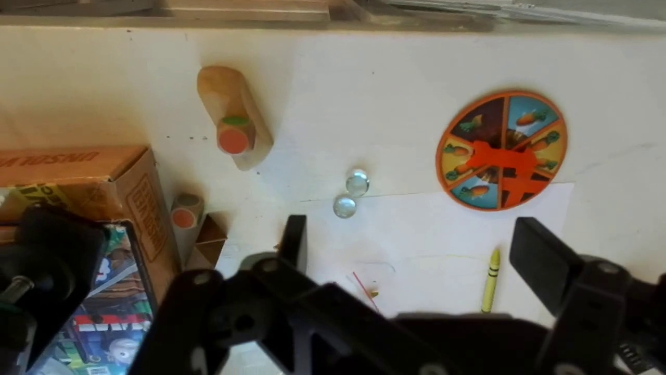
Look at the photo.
Q1. The round spinner board located at (x=502, y=152) — depth? In cm, please. Return JSON.
A1. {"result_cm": 27.8}

Q2. How far do you reckon the round spinner board located at (x=502, y=152) is from the counter located at (x=374, y=115)? In cm, please. Return JSON.
A2. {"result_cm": 9.8}

Q3. Find the depth of the black mount located at (x=57, y=249). In cm, please. Return JSON.
A3. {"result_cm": 21.1}

Q4. Is the cardboard box located at (x=148, y=208) more than 10 centimetres from where the picture was taken? Return JSON.
A4. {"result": true}

